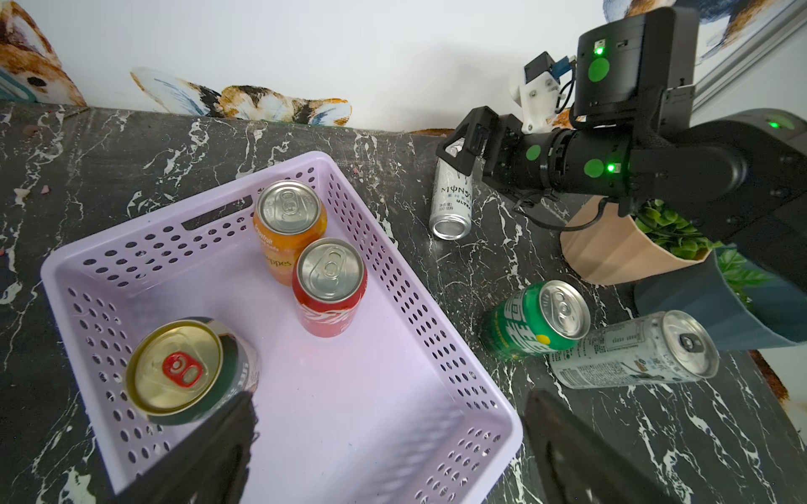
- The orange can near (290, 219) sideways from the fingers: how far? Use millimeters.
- 91mm left.
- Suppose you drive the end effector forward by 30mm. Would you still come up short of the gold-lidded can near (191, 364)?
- Yes.
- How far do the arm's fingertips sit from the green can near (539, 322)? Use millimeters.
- 219mm.
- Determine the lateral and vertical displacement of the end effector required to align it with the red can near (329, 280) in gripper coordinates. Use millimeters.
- 54mm left, then 41mm down.
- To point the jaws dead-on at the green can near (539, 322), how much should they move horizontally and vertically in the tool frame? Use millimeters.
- 137mm right, then 93mm down.
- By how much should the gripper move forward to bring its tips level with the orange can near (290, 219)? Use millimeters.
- 168mm.
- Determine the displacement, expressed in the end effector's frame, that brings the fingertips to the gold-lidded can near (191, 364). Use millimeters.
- 133mm left, then 61mm down, then 70mm forward.
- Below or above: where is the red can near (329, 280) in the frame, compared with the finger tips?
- Above.
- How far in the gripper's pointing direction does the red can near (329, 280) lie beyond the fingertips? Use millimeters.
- 133mm.
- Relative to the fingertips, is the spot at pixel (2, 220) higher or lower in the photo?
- Higher.
